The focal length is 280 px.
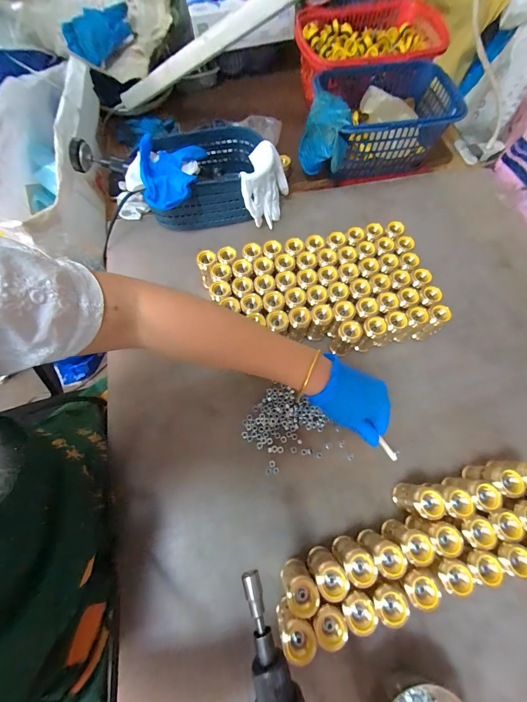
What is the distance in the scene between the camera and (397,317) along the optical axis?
1.267ft

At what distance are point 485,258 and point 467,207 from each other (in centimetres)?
11.5

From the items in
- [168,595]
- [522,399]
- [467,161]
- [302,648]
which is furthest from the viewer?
[467,161]

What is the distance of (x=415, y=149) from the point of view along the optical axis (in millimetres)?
501

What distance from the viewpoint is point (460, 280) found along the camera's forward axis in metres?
0.455

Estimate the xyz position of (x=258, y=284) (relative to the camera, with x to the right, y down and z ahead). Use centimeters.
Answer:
(-0.7, -9.9, 41.4)

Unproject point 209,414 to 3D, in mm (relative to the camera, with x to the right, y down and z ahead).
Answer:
(-75, 89, 386)

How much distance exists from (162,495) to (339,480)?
22.5 centimetres

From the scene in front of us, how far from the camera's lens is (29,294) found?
194 millimetres

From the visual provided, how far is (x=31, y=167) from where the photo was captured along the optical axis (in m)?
0.520

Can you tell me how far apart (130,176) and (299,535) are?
567 millimetres

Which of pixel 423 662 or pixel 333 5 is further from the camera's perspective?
pixel 333 5

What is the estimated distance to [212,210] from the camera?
486 mm

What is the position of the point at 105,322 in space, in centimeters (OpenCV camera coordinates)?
(-14.3, -2.6, 25.1)

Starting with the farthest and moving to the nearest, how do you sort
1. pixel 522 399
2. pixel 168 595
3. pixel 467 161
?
pixel 467 161 → pixel 522 399 → pixel 168 595

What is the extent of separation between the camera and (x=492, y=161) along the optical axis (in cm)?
60.1

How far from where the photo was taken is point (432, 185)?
52.7cm

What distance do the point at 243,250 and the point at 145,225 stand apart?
0.229 meters

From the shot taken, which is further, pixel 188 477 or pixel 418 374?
pixel 418 374

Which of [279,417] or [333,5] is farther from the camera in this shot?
[333,5]

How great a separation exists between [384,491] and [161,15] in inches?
40.26

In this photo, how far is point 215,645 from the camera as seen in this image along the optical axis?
296 mm

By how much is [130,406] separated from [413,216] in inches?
22.69
